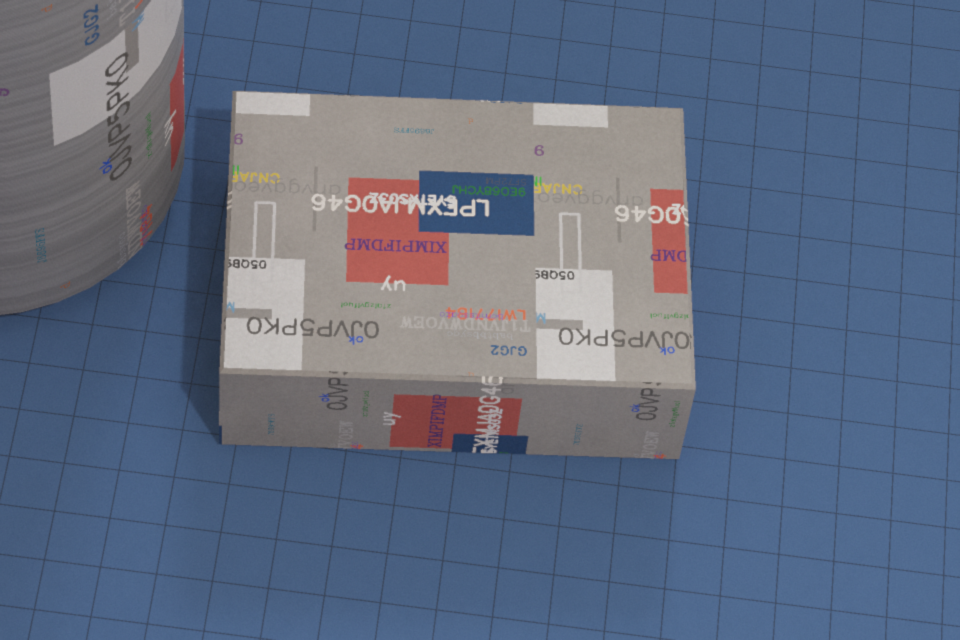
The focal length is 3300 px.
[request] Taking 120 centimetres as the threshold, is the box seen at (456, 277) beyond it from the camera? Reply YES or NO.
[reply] NO
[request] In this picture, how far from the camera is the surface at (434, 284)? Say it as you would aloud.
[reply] sixty-two centimetres
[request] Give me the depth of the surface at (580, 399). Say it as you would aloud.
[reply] sixty-one centimetres
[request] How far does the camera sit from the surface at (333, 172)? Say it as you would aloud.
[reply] sixty-three centimetres
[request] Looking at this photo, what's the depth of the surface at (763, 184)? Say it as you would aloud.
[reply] sixty-seven centimetres
